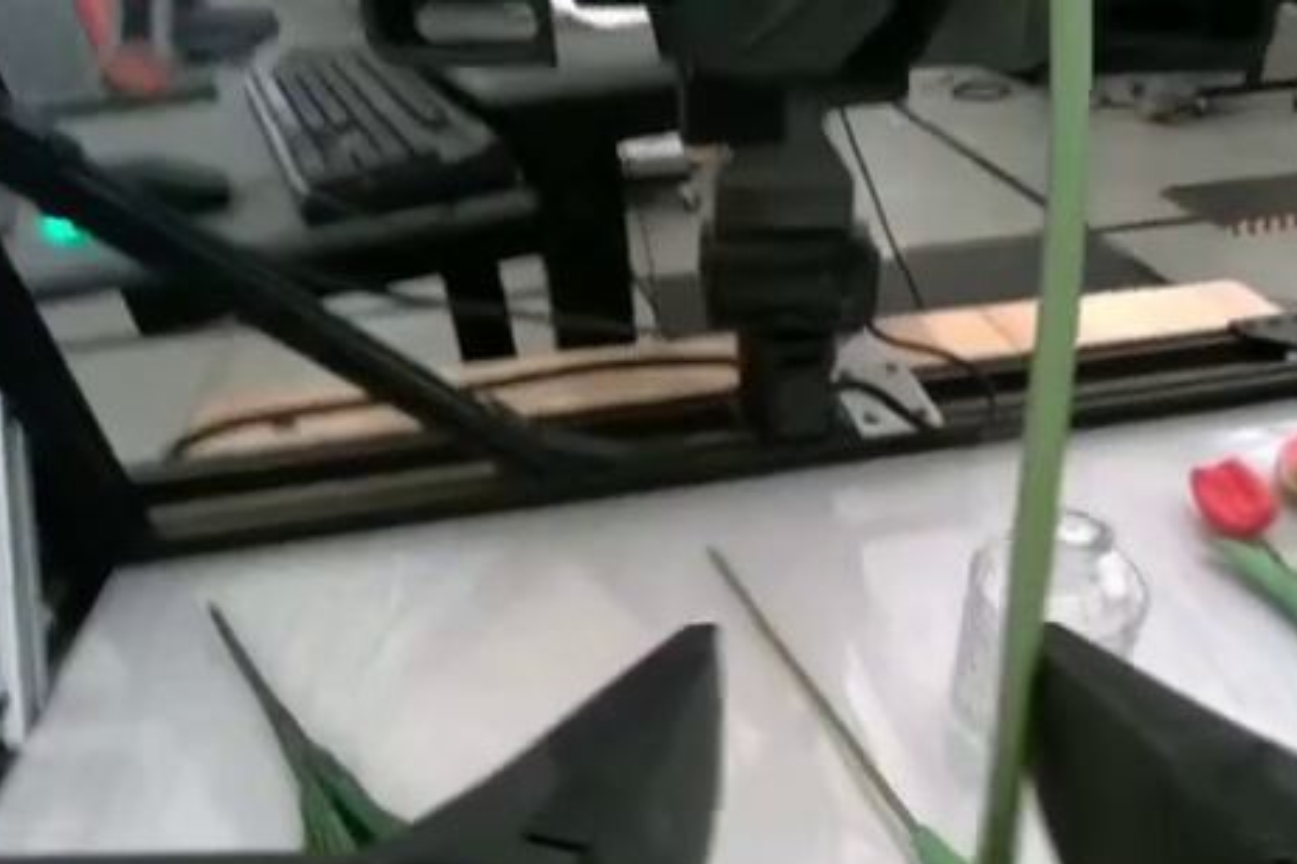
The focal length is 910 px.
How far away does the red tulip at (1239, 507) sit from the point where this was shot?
~46.0 cm
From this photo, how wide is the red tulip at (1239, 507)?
~4.4 cm
